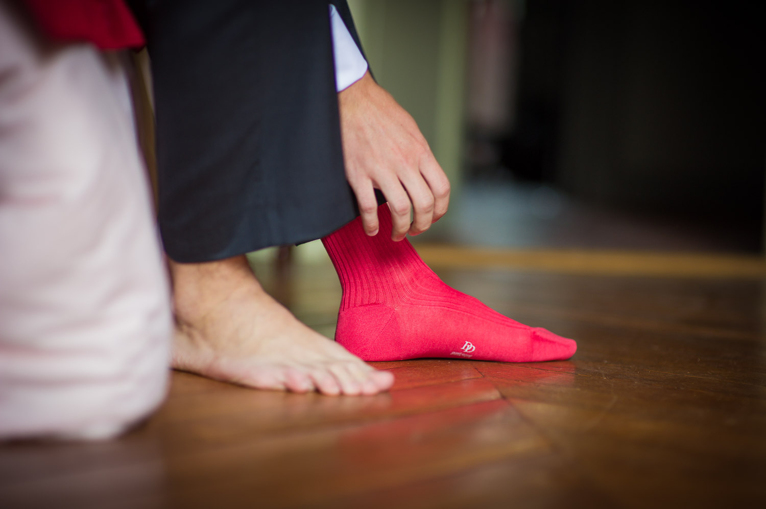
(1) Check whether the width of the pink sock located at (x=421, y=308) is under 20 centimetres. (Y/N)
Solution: Y
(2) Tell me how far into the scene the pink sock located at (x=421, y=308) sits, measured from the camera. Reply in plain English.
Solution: Approximately 80.0 centimetres.
